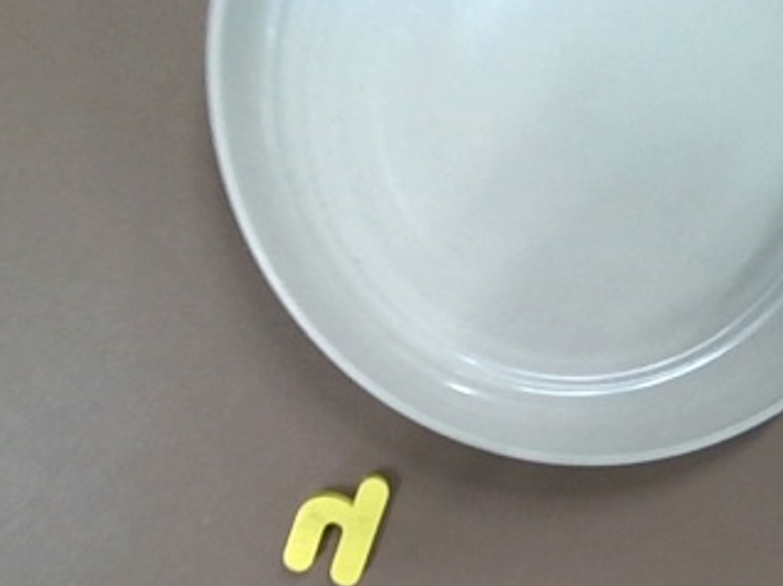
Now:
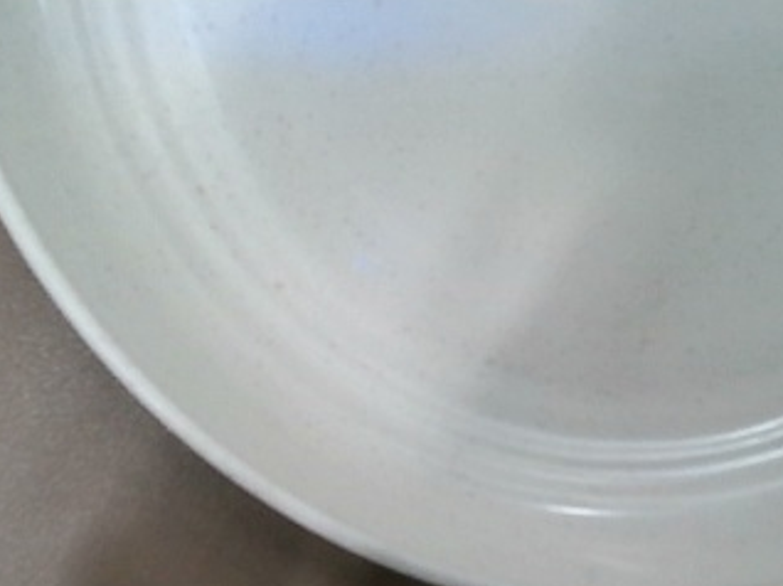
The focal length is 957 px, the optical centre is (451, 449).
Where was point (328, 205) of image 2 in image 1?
[390, 221]
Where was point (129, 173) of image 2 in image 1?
[291, 191]
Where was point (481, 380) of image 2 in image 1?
[460, 326]
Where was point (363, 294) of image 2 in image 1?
[402, 271]
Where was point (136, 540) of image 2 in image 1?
[257, 391]
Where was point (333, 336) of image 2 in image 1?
[384, 291]
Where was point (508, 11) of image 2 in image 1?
[500, 131]
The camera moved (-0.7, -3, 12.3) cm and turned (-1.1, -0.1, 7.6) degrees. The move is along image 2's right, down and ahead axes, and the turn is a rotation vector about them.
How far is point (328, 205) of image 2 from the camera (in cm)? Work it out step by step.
Match in image 1: (390, 221)
Lens distortion: small
With the camera's turn undone = (390, 221) rotated by (1.1, 0.1, -7.6) degrees = (360, 212)
Disparity in x = 360 - 328 = 32 px
Pixels from centre = 360 - 451 = -91 px
Depth = (focal length * move right - pixels from centre * move ahead) / disparity = (957 * (-0.7) - (-91) * 12.3) / 32 = (-669.9 - (-1119.3)) / 32 = 449.4 / 32 = 14.0 cm
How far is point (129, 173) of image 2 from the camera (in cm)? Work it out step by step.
Match in image 1: (291, 191)
Lens distortion: small
With the camera's turn undone = (291, 191) rotated by (1.1, 0.1, -7.6) degrees = (258, 195)
Disparity in x = 258 - 129 = 129 px
Pixels from centre = 258 - 451 = -193 px
Depth = (focal length * move right - pixels from centre * move ahead) / disparity = (957 * (-0.7) - (-193) * 12.3) / 129 = (-669.9 - (-2373.9)) / 129 = 1704 / 129 = 13.2 cm
